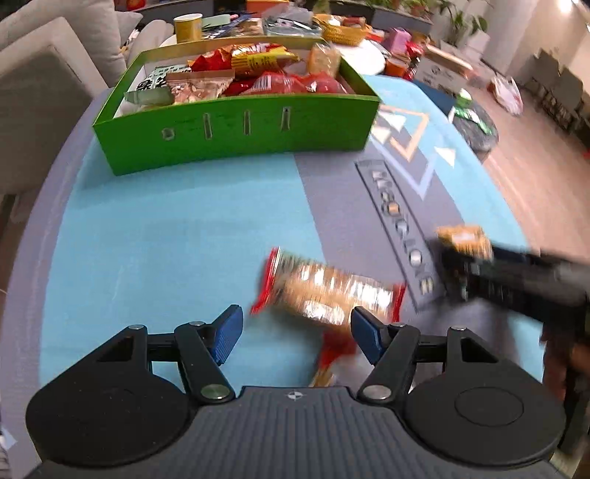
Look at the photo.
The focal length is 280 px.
how far between the surface at x=224, y=143 and the surface at x=520, y=142
Report lengths in meters. Return JSON.
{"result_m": 2.394}
depth of the red-ended cracker pack
Report lengths in meters. Return JSON.
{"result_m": 0.178}
